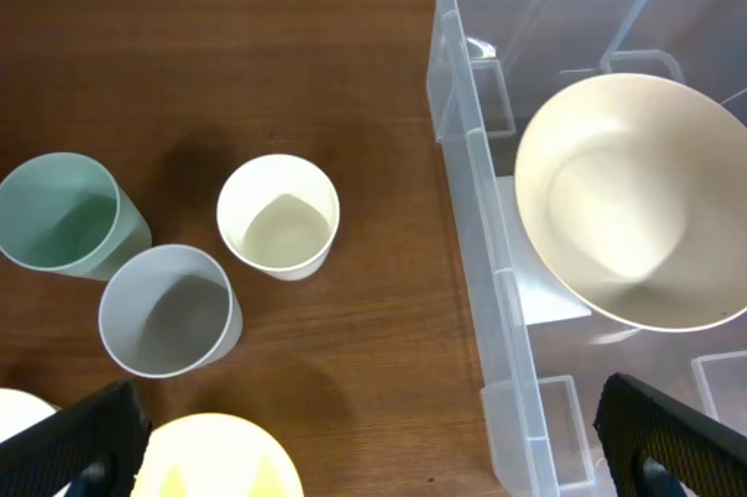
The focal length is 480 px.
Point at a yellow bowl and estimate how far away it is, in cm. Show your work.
Position in the image: (649, 196)
Edges: (567, 286), (734, 119)
Size in the image = √((734 − 567)² + (286 − 119)²) = 236 px
True size ≈ 18.0 cm
Depth = focal length × true size ÷ size in the image = 480 × 18.0 ÷ 236 = 36.6 cm
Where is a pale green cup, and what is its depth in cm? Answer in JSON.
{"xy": [69, 227], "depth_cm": 34.9}
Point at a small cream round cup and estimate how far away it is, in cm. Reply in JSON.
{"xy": [168, 306], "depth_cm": 34.4}
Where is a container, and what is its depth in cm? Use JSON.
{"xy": [734, 31], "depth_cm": 38.7}
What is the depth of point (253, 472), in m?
0.326
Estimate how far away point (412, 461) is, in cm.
33.9
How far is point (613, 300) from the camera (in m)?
0.365
